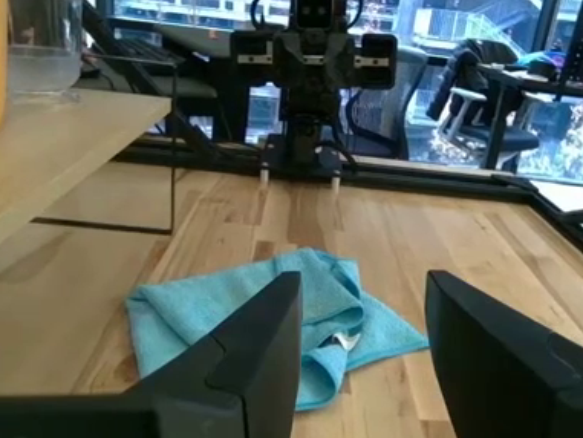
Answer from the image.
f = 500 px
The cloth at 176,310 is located 0.306 m from the end effector's fingertips.
